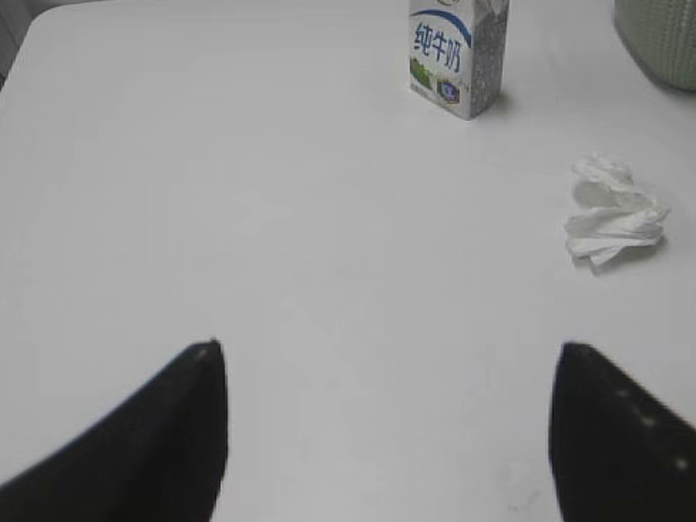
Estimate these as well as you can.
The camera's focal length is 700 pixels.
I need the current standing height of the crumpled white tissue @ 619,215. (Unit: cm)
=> 2.6
